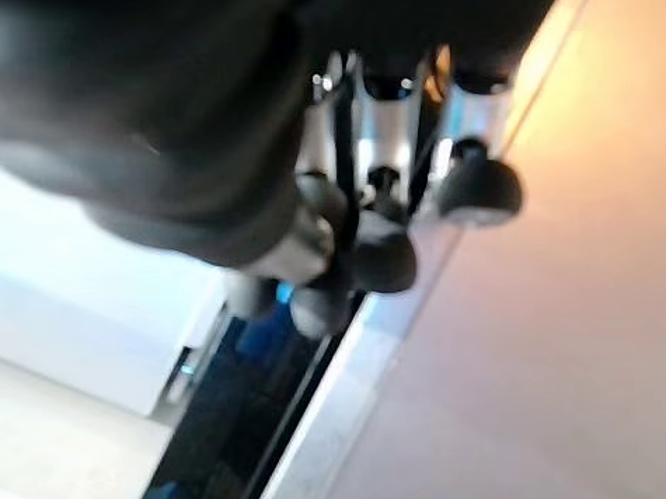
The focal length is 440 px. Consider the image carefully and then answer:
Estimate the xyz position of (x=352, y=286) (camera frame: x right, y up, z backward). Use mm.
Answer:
(5, -10, -122)

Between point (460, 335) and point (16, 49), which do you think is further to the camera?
point (460, 335)

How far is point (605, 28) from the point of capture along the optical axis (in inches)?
6.43

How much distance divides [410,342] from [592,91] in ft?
0.349

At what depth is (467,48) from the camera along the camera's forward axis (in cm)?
8.3

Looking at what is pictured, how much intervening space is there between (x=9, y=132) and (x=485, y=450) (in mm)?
162

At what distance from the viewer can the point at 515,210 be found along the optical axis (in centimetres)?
12.1

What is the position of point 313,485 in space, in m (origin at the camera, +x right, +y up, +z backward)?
(-0.007, -0.085, -0.150)

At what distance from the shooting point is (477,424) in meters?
0.155

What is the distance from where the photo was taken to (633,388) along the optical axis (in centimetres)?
15.8

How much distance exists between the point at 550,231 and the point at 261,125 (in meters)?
0.131

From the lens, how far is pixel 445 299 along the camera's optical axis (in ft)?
0.512

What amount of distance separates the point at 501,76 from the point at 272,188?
0.228 ft

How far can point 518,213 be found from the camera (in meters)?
0.122

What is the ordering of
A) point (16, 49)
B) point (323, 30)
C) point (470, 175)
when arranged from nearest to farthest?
point (16, 49)
point (323, 30)
point (470, 175)

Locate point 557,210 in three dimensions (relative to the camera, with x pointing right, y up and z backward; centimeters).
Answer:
(7.8, 1.3, -16.0)

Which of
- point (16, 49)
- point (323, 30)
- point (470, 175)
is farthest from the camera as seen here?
point (470, 175)

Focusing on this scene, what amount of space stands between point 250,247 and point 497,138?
0.081 meters

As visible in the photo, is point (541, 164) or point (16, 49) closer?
point (16, 49)

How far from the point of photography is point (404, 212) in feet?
0.432

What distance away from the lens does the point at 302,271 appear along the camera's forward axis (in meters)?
0.104

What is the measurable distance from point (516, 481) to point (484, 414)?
0.090ft
